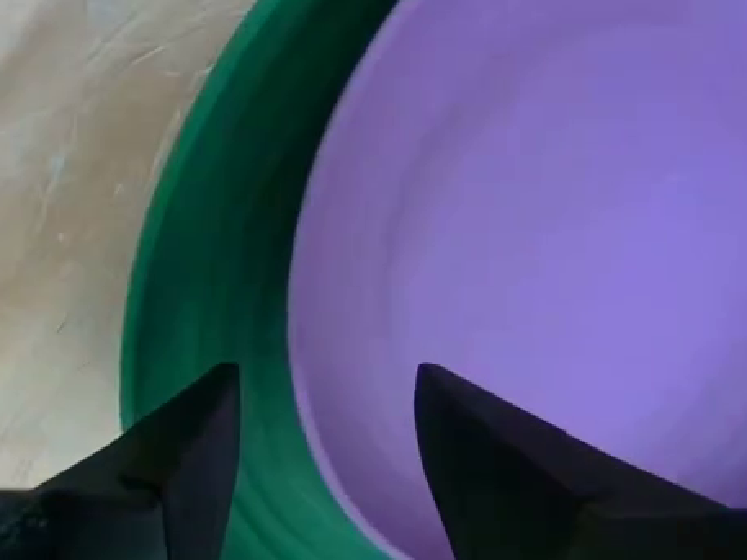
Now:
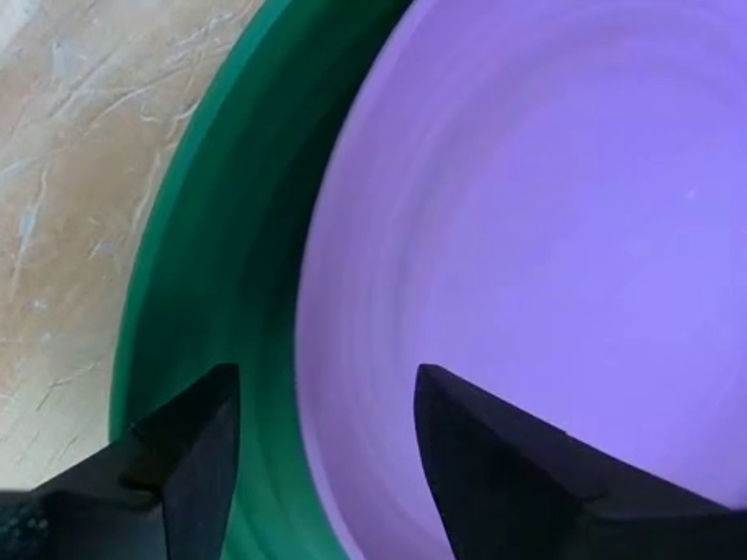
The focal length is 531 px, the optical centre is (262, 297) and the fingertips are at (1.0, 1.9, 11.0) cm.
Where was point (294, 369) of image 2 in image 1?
[287, 333]
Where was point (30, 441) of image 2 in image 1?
[49, 361]
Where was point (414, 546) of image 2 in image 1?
[397, 495]
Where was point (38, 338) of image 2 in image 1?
[60, 268]
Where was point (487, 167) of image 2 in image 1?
[481, 140]
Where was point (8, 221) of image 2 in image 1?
[40, 160]
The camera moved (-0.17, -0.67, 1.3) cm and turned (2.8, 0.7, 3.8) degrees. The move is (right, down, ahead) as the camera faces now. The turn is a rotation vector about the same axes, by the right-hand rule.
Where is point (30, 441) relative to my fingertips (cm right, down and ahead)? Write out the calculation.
Same point in image 1: (49, 361)
Lens distortion: small
With the camera's turn undone = (49, 361) rotated by (-2.8, -0.7, -3.8) degrees = (45, 402)
Parallax in y = 402 - 441 = -39 px
Pixels from centre = 402 - 297 = 105 px
Depth = (focal length * move down - pixels from centre * move ahead) / parallax = (531 * (-0.67) - 105 * 1.3) / (-39) = (-355.77 - 136.5) / (-39) = -492.27 / (-39) = 12.6 cm
Right of the camera = (x - centre x) * depth / focal length = (30 - 262) * 12.6 / 531 = -5.5 cm
Down from the camera = (y - centre y) * depth / focal length = (441 - 297) * 12.6 / 531 = 3.4 cm
Offset = (right, down, depth) - fingertips = (-5.5, 3.4, 12.6) - (1.0, 1.9, 11.0) = (-6.5, 1.5, 1.6) cm
If I closed now, would that point be between the fingertips? no
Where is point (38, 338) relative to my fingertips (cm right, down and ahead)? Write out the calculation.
Same point in image 1: (60, 268)
Lens distortion: small
With the camera's turn undone = (60, 268) rotated by (-2.8, -0.7, -3.8) degrees = (52, 308)
Parallax in y = 308 - 338 = -30 px
Pixels from centre = 308 - 297 = 11 px
Depth = (focal length * move down - pixels from centre * move ahead) / parallax = (531 * (-0.67) - 11 * 1.3) / (-30) = (-355.77 - 14.3) / (-30) = -370.07 / (-30) = 12.3 cm
Right of the camera = (x - centre x) * depth / focal length = (38 - 262) * 12.3 / 531 = -5.2 cm
Down from the camera = (y - centre y) * depth / focal length = (338 - 297) * 12.3 / 531 = 0.9 cm
Offset = (right, down, depth) - fingertips = (-5.2, 0.9, 12.3) - (1.0, 1.9, 11.0) = (-6.2, -1.0, 1.3) cm
If I closed now, would that point be between the fingertips? no
